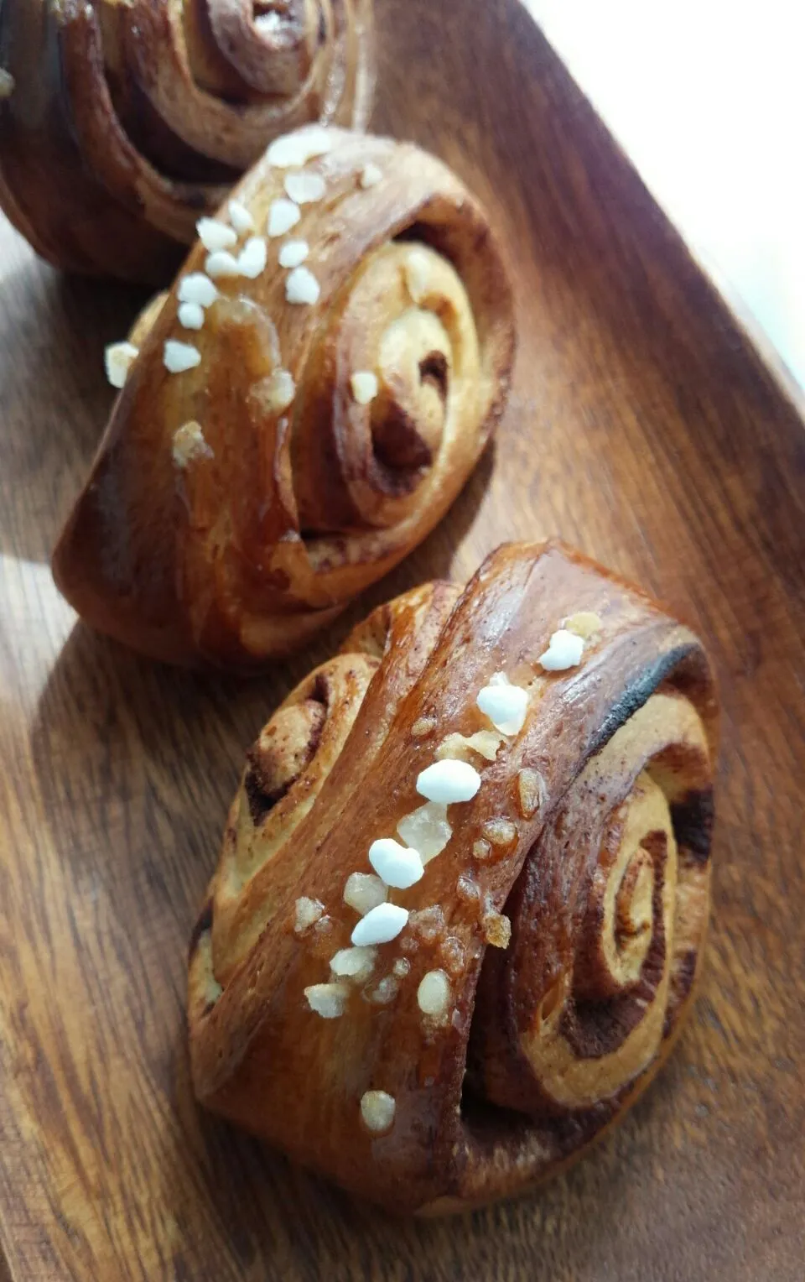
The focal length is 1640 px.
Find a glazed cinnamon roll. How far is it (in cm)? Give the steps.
Pixel: (465, 883)
Edges: (337, 1181), (604, 570)
Size in pixels = √((604 − 337)² + (1181 − 570)²) = 667 px
True size ≈ 9.5 cm
Depth = focal length × true size / size in pixels = 1640 × 9.5 / 667 = 23.4 cm
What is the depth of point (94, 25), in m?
0.280
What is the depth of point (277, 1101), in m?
0.234
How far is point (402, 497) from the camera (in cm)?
28.6
